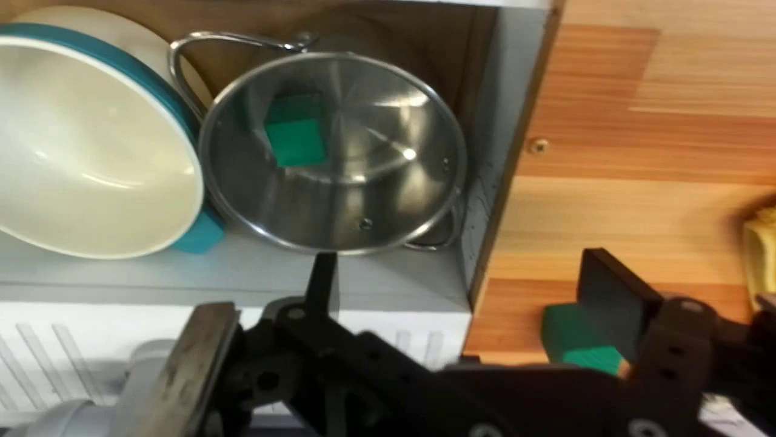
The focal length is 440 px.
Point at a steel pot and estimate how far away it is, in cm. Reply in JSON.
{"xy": [394, 200], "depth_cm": 26.4}
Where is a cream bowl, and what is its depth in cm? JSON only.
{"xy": [91, 152], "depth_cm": 25.7}
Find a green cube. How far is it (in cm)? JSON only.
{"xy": [297, 133], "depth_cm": 23.8}
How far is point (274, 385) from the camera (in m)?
0.10
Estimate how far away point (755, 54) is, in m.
0.16
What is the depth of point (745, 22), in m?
0.15
